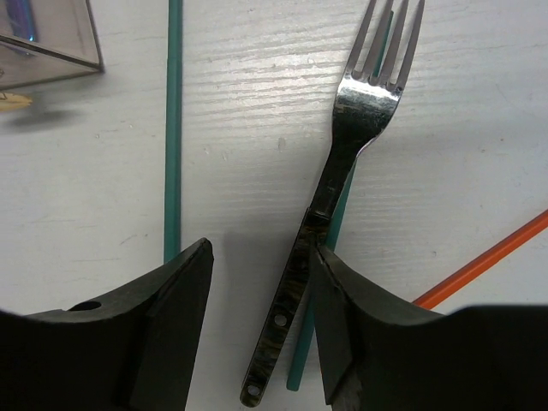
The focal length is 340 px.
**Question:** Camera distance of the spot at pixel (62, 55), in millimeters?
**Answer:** 130 millimeters

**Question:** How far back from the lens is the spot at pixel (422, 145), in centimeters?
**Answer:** 15.1 centimeters

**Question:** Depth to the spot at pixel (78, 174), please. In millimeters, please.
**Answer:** 169 millimeters

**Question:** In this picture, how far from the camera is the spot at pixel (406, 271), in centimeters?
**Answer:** 16.4 centimeters

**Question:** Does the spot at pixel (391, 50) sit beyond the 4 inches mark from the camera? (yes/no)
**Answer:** yes

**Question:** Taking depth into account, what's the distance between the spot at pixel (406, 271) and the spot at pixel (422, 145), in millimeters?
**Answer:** 61 millimeters

